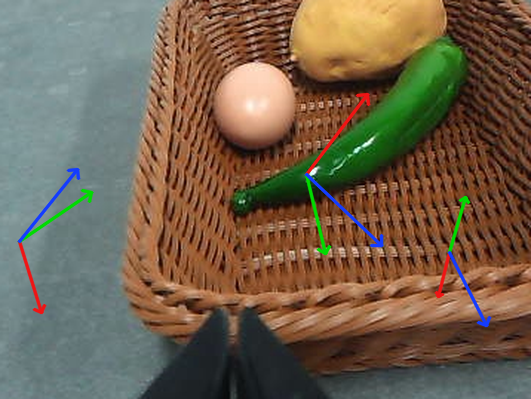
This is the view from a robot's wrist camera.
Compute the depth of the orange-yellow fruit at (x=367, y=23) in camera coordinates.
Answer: 14.3 in
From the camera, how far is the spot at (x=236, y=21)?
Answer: 16.8 in
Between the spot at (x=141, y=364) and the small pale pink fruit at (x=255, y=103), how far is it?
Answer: 5.5 in
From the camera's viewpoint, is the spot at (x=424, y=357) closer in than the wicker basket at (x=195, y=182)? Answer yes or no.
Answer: Yes
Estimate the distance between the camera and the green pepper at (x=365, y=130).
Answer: 12.6 in
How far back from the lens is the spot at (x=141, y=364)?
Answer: 10.5 in
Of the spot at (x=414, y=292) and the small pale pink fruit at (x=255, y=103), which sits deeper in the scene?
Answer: The small pale pink fruit at (x=255, y=103)
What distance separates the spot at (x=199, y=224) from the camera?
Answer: 11.0 in
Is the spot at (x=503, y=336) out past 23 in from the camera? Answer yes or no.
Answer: No
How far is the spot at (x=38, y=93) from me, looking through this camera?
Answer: 18.4 in
